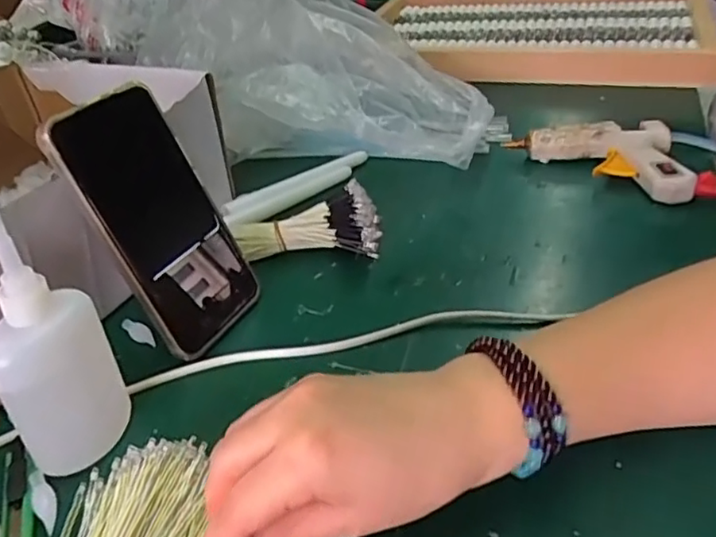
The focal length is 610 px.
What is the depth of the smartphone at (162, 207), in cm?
37.9
